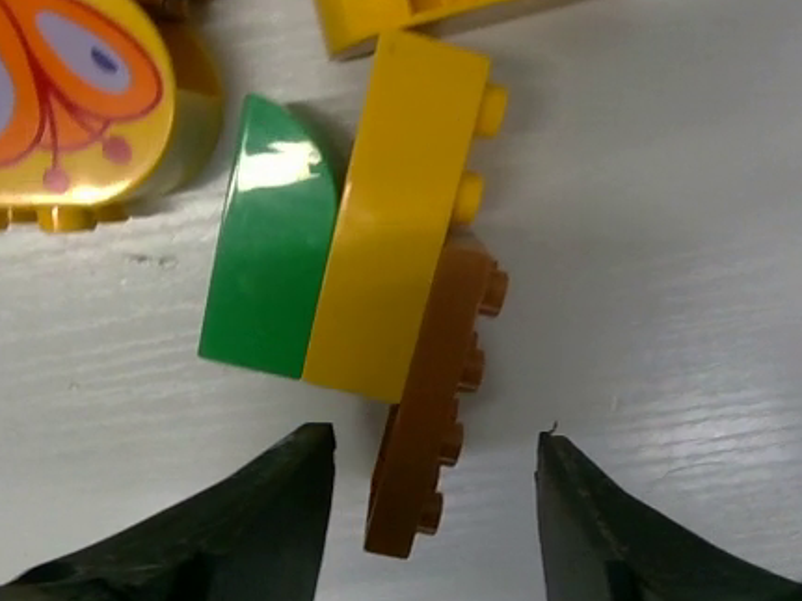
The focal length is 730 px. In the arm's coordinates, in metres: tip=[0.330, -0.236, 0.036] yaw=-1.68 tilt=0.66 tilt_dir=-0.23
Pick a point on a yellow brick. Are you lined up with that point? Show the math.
Yellow brick: at (432, 99)
Going straight down, the gripper lands at: (429, 447)
Offset right in the picture ≈ 0.000 m
Offset up in the picture ≈ 0.066 m
Picture right, in the arm's axes = (cos(yaw), sin(yaw)) = (cos(-1.68), sin(-1.68)) = (-0.109, -0.994)
Picture up, in the arm's axes = (-sin(yaw), cos(yaw)) = (0.994, -0.109)
Move = offset right × picture right + offset up × picture up = 0.000 × (-0.109, -0.994) + 0.066 × (0.994, -0.109) = (0.066, -0.007) m
New position = tip + move = (0.330, -0.236) + (0.066, -0.007) = (0.396, -0.243) m
Length of the move = √(0.066² + (-0.007)²) = 0.066 m
Lined up (within 0.02 m)? 0.066 ≥ 0.02, so no
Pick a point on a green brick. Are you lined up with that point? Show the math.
Green brick: at (283, 192)
Going straight down, the gripper lands at: (429, 447)
Offset right in the picture ≈ -0.026 m
Offset up in the picture ≈ 0.051 m
Picture right, in the arm's axes = (cos(yaw), sin(yaw)) = (cos(-1.68), sin(-1.68)) = (-0.109, -0.994)
Picture up, in the arm's axes = (-sin(yaw), cos(yaw)) = (0.994, -0.109)
Move = offset right × picture right + offset up × picture up = -0.026 × (-0.109, -0.994) + 0.051 × (0.994, -0.109) = (0.054, 0.020) m
New position = tip + move = (0.330, -0.236) + (0.054, 0.020) = (0.384, -0.216) m
Length of the move = √(0.054² + 0.020²) = 0.058 m
Lined up (within 0.02 m)? 0.058 ≥ 0.02, so no
